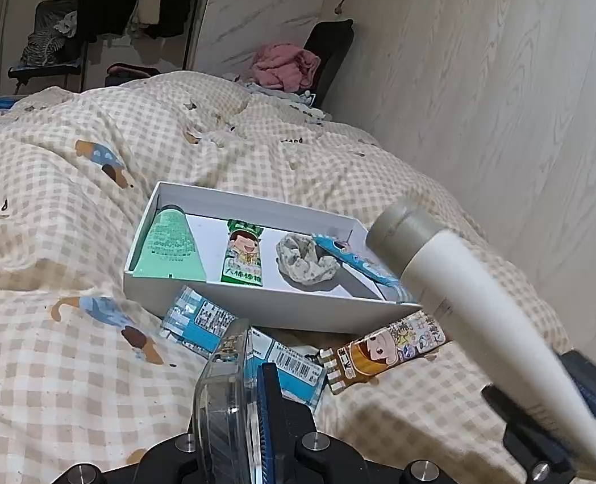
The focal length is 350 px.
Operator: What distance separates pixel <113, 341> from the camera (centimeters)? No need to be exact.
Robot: About 16 centimeters
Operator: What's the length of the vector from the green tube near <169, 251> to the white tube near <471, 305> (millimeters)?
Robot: About 226 millimeters
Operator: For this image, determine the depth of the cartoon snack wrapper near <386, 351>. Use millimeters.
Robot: About 288 millimeters
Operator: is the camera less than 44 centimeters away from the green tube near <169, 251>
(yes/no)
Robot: Yes
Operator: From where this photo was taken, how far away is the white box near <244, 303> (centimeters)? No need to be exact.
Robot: About 26 centimeters
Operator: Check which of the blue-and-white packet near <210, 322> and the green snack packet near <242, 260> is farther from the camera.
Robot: The green snack packet
